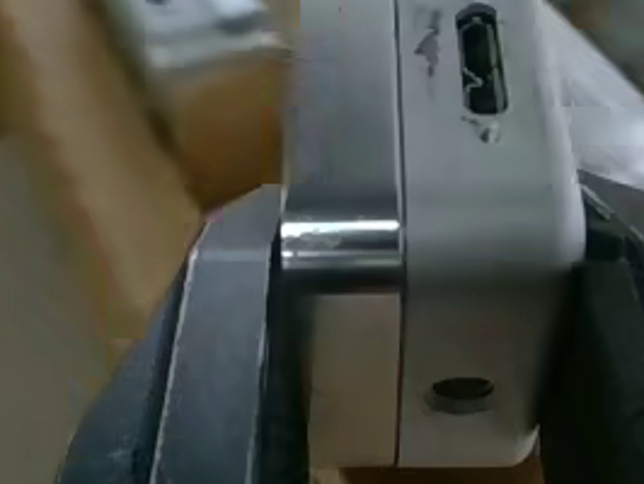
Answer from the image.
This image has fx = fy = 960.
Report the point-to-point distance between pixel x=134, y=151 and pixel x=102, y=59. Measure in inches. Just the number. 0.8
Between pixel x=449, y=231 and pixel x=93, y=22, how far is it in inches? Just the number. 4.2
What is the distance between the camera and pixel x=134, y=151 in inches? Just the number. 5.8
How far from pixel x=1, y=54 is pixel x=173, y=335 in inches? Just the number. 4.6
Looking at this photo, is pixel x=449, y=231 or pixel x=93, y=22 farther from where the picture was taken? pixel x=93, y=22
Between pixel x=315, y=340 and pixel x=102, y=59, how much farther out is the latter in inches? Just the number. 3.1
